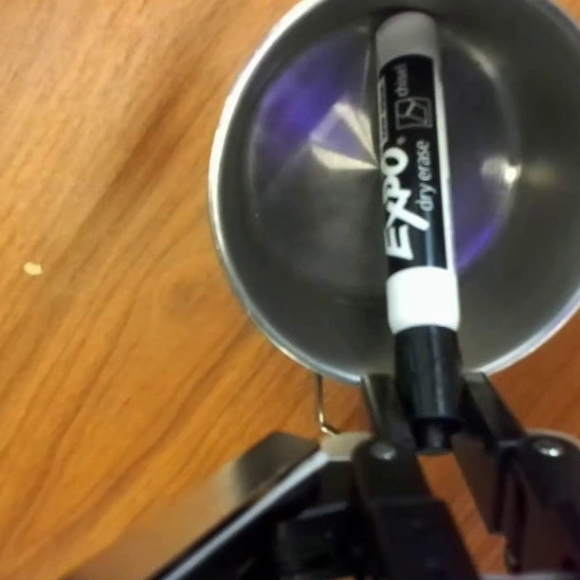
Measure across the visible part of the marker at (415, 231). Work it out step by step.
Real size: about 1.7 cm
Edge pixels: (382, 233), (452, 229)
Size in the image = sqrt((452 - 382)^2 + (233 - 229)^2) = 70 px
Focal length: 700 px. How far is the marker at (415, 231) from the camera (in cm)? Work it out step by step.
Depth = focal length * real size / size in the image = 700 * 1.7 / 70 = 17.0 cm
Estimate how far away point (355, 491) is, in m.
0.122
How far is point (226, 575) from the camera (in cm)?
9.8
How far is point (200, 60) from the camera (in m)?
0.212
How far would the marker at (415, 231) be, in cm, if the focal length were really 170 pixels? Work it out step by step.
Depth = focal length * real size / size in the image = 170 * 1.7 / 70 = 4.1 cm
